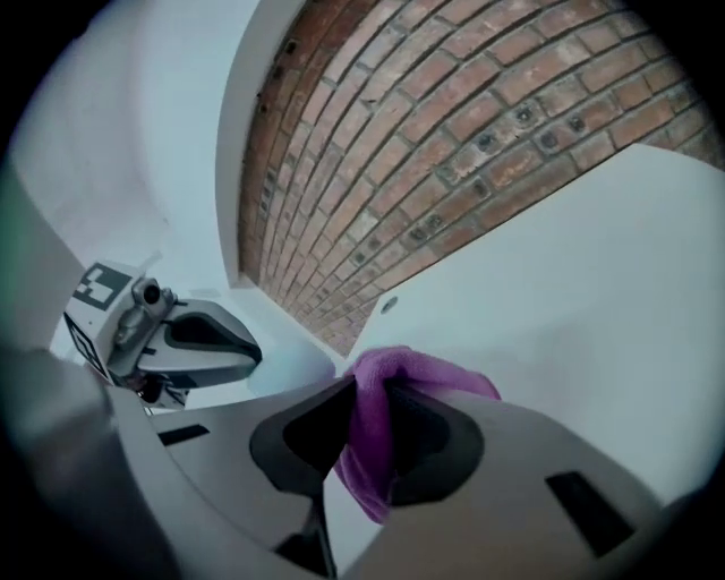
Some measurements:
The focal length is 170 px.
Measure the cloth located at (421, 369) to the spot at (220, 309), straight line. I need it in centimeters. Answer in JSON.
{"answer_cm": 18.8}
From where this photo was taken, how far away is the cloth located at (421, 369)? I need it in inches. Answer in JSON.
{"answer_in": 3.6}
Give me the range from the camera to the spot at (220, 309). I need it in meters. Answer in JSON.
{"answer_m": 0.140}
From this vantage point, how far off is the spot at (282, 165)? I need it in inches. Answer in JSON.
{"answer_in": 16.8}
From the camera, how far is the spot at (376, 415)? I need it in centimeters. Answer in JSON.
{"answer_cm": 9.2}
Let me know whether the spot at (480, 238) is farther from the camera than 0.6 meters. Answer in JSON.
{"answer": false}
